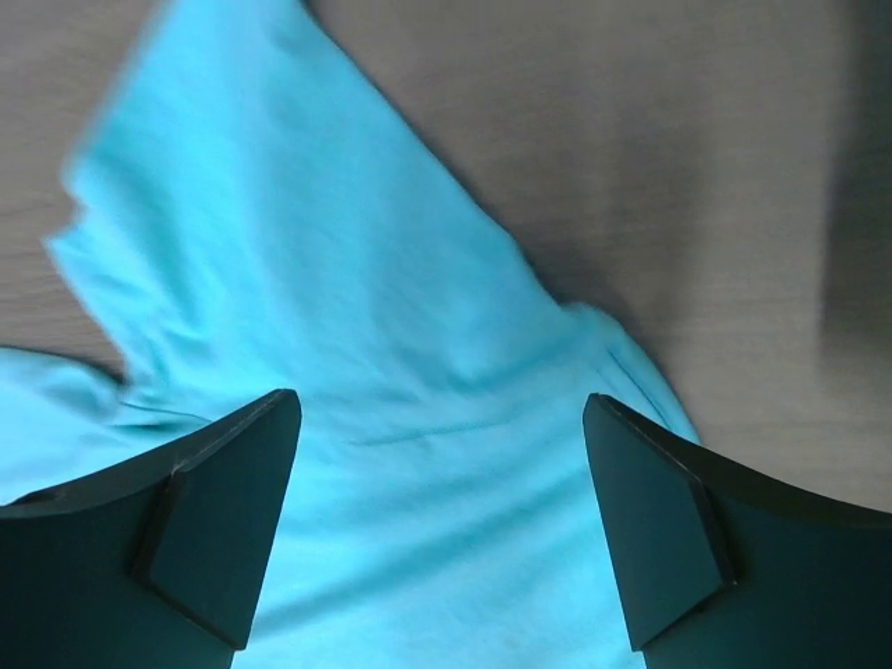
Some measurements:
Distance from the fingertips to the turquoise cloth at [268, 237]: 9.2 cm.
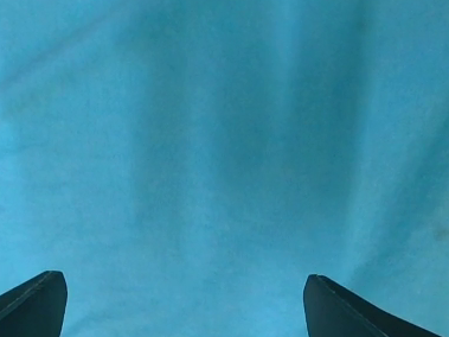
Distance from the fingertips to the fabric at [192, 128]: 7.0 cm.
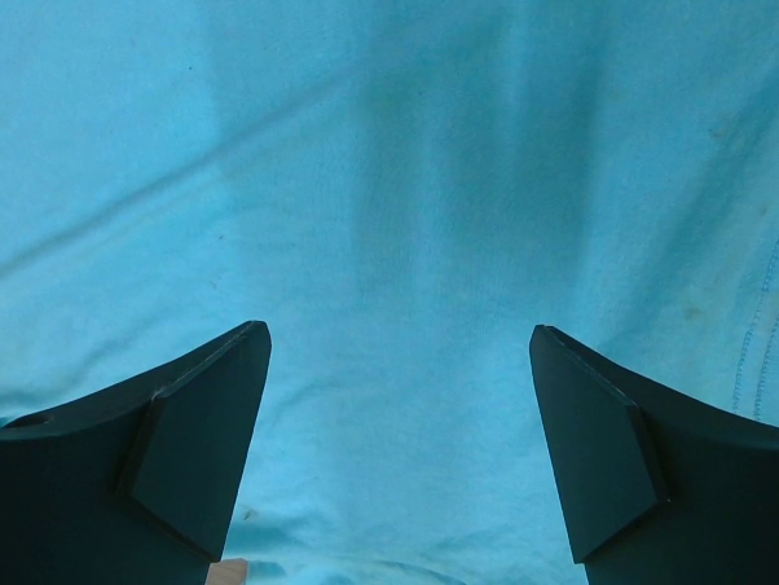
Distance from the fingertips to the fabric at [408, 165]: 7.4 cm.
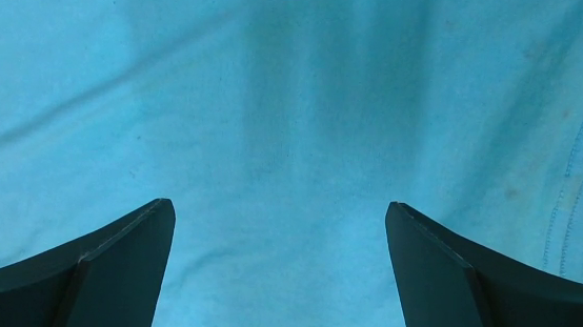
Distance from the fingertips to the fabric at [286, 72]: 7.8 cm.
